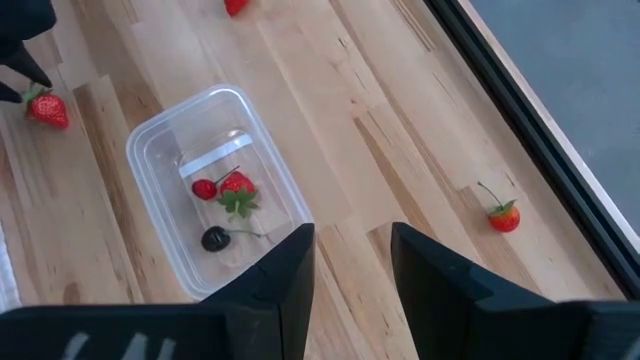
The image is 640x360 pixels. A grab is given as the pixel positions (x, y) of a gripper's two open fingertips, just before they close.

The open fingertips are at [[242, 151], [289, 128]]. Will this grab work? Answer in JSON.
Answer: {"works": true}

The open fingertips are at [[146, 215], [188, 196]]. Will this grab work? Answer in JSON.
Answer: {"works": true}

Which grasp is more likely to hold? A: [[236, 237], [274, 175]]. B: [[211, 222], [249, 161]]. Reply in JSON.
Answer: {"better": "B", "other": "slips"}

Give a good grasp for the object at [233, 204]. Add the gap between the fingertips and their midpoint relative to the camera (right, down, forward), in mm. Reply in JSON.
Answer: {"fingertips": [[222, 176], [263, 213]], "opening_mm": 59, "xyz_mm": [-85, 14, 327]}

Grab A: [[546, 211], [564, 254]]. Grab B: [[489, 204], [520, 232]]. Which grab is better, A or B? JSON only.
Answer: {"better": "B", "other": "misses"}

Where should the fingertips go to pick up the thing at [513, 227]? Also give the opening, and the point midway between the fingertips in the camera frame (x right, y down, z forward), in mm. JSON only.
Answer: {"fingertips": [[497, 197], [512, 239]], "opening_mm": 42, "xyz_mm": [174, 36, 314]}

